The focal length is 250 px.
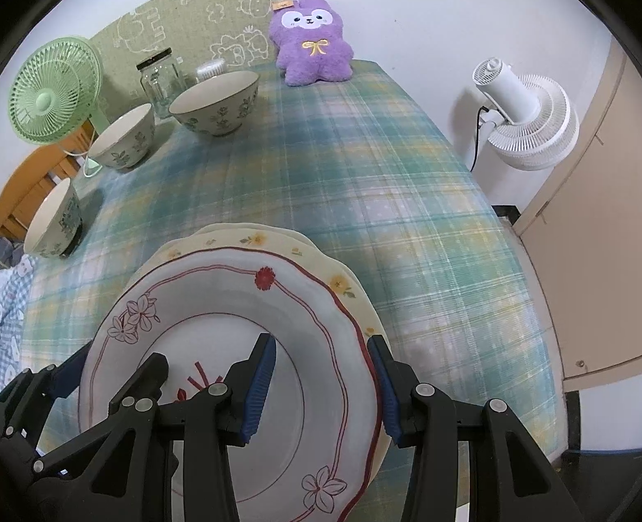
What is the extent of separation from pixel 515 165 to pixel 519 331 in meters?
0.50

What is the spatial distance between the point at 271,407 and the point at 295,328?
0.04 meters

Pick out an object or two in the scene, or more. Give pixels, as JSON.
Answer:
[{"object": "tan door", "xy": [589, 242]}]

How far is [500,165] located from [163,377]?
112.2cm

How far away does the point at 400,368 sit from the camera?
85 millimetres

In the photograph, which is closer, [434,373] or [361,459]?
[361,459]

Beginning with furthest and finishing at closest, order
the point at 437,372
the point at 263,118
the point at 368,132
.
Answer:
the point at 263,118 > the point at 368,132 > the point at 437,372

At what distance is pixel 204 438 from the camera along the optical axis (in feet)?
0.16

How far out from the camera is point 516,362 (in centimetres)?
14.4

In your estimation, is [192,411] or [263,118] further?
[263,118]

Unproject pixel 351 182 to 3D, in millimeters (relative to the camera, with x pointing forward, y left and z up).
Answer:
(236, -29, 76)

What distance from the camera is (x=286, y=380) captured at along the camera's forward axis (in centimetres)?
11.3

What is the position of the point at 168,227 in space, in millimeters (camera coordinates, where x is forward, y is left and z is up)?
(227, 157, 37)

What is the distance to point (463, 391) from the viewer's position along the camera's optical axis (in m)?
0.14

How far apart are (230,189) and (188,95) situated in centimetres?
19.0

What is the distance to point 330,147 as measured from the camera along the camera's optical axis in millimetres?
265

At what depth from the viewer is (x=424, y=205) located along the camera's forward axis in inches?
8.62

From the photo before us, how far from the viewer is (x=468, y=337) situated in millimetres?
159
